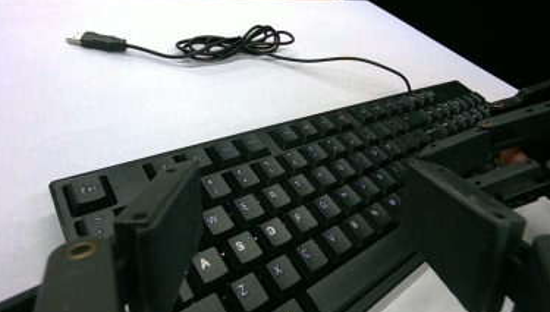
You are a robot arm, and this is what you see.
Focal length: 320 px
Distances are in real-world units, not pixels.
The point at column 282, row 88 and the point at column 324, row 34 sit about 18 cm from each other.
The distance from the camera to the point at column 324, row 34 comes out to 44 cm.
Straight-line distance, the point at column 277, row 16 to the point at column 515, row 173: 36 cm.
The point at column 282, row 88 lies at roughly 31 cm from the camera.
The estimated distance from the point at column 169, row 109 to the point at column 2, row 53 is 13 cm.
